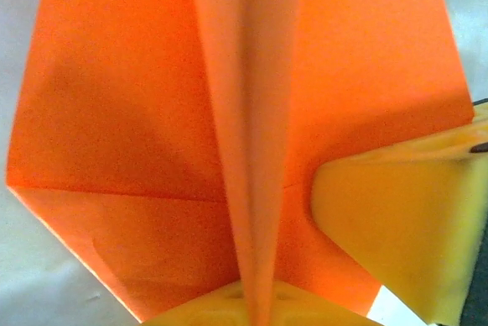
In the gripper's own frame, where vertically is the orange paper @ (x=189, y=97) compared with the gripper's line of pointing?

up by 5.6 centimetres

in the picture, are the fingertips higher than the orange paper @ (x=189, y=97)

no

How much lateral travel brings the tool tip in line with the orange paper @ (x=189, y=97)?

left by 1.5 centimetres

